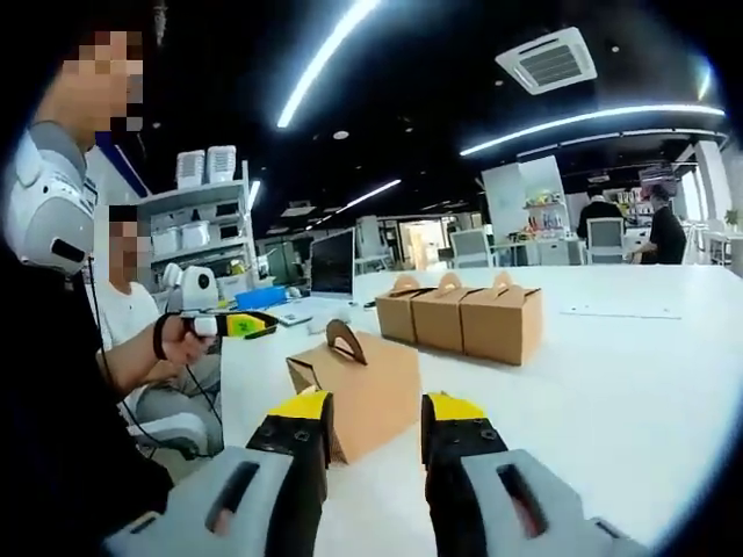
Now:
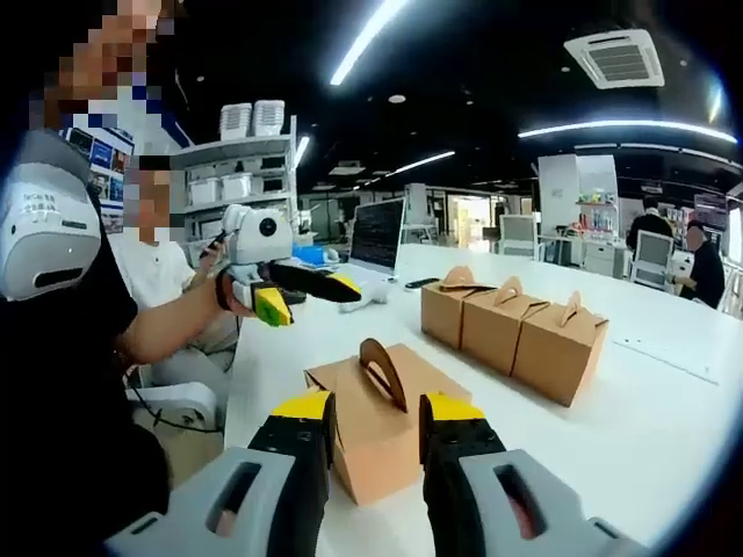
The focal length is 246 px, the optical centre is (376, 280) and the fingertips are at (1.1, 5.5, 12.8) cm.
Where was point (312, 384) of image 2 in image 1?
[298, 370]
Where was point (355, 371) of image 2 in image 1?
[326, 350]
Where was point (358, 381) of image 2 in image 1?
[329, 355]
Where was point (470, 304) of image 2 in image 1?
[417, 301]
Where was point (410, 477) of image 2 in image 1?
[392, 431]
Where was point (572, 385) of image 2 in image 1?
[518, 346]
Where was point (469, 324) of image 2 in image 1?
[419, 318]
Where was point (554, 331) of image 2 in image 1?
[488, 304]
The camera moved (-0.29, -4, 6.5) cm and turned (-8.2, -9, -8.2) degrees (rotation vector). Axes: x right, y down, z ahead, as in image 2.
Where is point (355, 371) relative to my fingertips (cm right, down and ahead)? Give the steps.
In image 1: (326, 350)
Lens distortion: small
Without the rotation = (326, 350) rotated by (8.2, 9, 8.2) degrees = (360, 307)
Disparity in y = 307 - 371 = -64 px
Pixels from centre = 307 - 280 = 27 px
Depth = (focal length · move down - pixels from centre · move ahead) / disparity = (246 · (-4) - 27 · 6.5) / (-64) = (-984 - 175.5) / (-64) = -1159.5 / (-64) = 18.1 cm
Right of the camera ≈ -1.7 cm
Down from the camera ≈ 7.1 cm
Offset = (right, down, depth) - fingertips = (-1.7, 7.1, 18.1) - (1.1, 5.5, 12.8) = (-2.8, 1.6, 5.3) cm
Between the fingers? no
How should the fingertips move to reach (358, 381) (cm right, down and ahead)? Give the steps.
In image 1: (329, 355)
Lens distortion: small
Without the rotation = (329, 355) rotated by (8.2, 9, 8.2) degrees = (362, 313)
Disparity in y = 313 - 381 = -68 px
Pixels from centre = 313 - 280 = 33 px
Depth = (focal length · move down - pixels from centre · move ahead) / disparity = (246 · (-4) - 33 · 6.5) / (-68) = (-984 - 214.5) / (-68) = -1198.5 / (-68) = 17.6 cm
Right of the camera ≈ -1.4 cm
Down from the camera ≈ 7.7 cm
Offset = (right, down, depth) - fingertips = (-1.4, 7.7, 17.6) - (1.1, 5.5, 12.8) = (-2.5, 2.2, 4.8) cm
Between the fingers? no
